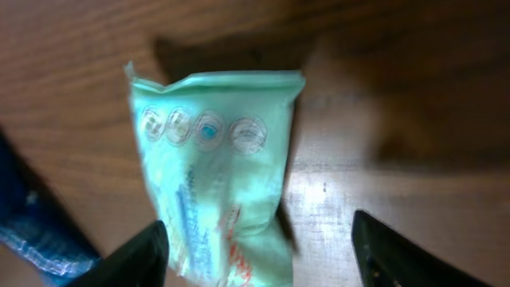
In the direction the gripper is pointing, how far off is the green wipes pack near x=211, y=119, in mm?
27 mm
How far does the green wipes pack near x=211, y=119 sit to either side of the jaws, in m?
left: 0.017 m
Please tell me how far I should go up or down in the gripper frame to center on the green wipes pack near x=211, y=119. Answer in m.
up: 0.036 m
